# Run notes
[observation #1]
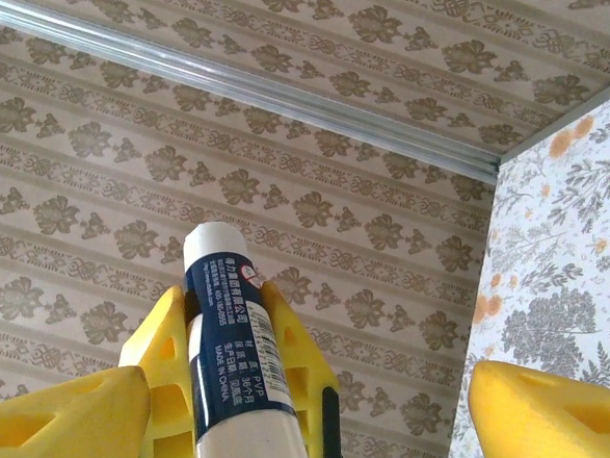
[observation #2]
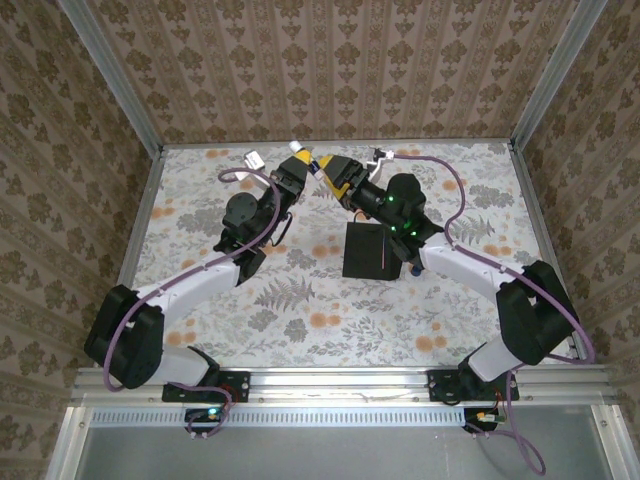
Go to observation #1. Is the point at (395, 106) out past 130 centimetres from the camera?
no
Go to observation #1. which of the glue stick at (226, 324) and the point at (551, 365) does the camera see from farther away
point at (551, 365)
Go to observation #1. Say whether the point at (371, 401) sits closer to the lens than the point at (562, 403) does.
no
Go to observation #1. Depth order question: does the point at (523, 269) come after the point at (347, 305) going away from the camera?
no
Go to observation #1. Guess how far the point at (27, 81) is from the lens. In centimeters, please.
70.7
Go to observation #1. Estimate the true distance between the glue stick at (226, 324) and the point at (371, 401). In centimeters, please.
63.0
